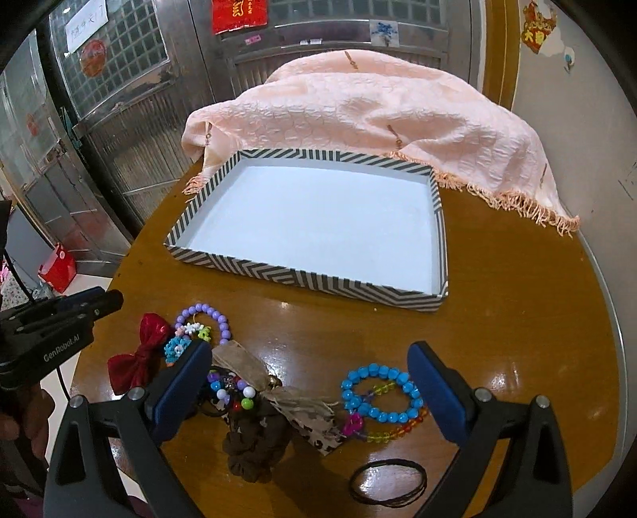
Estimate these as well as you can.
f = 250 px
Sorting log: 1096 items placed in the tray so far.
Seen from the camera, which is farther off, the pink fringed scarf at [378, 120] or the brown leopard bow at [279, 399]?
=> pink fringed scarf
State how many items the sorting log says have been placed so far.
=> The log says 1096 items have been placed so far.
Relative to the camera, is the striped tray at [303, 279] nearer than the brown scrunchie at [255, 450]?
=> no
How far off is the red bow at [139, 359] from whoever took this picture? Answer in inches.
=> 8.1
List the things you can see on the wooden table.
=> The table holds a striped tray, a pink fringed cloth, a red bow, a leopard print bow, beaded bracelets, a dark scrunchie and black hair ties.
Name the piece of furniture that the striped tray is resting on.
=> The wooden table
What's the 3D distance the spot at [120, 203] to the brown scrunchie at [255, 450]? Answer in inches.
=> 57.0
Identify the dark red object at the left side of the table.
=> It is a dark red fabric bow.
